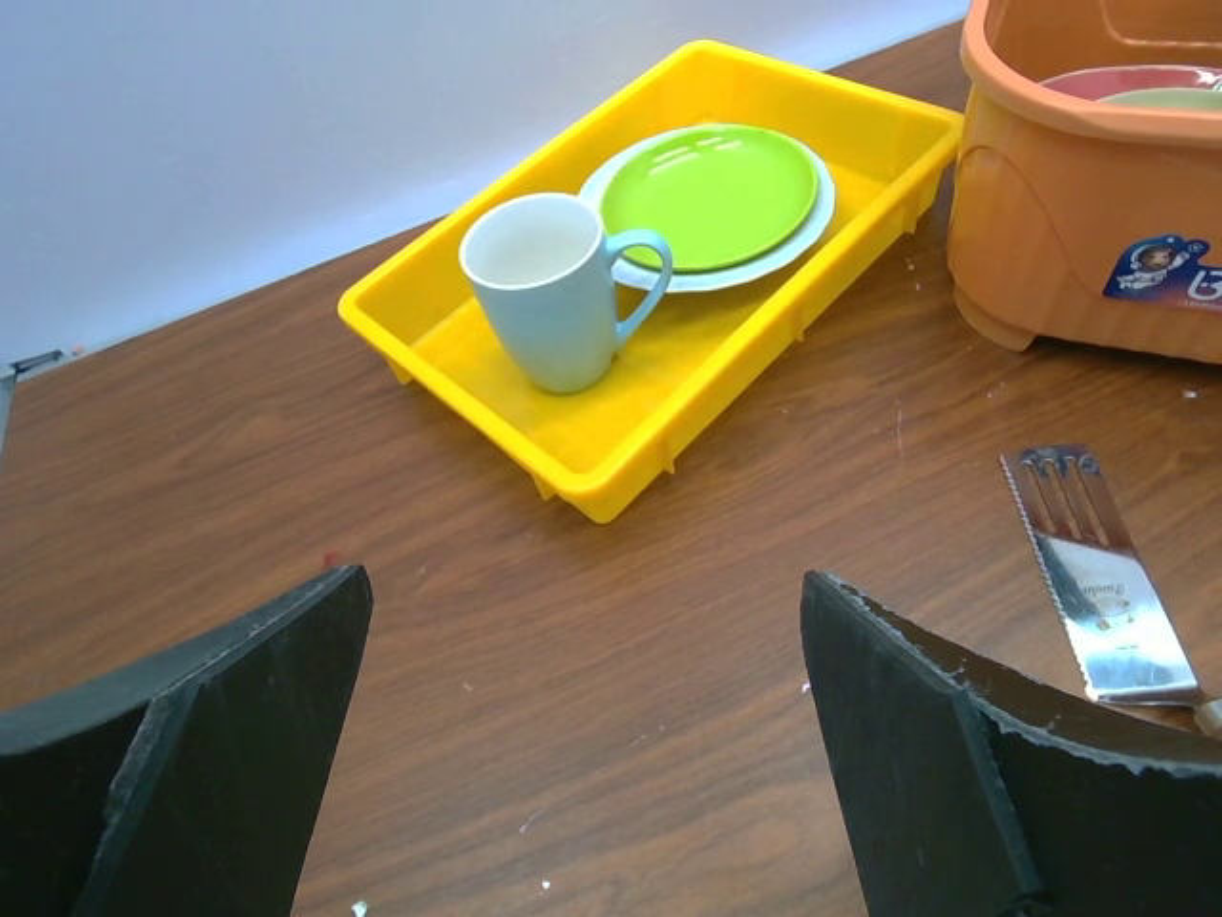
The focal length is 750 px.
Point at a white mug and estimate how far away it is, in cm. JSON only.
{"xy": [552, 289], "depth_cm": 40.0}
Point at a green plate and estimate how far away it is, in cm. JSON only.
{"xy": [711, 199], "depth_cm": 51.4}
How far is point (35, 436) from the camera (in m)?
0.555
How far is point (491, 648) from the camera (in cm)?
39.7
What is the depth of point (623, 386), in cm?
48.0
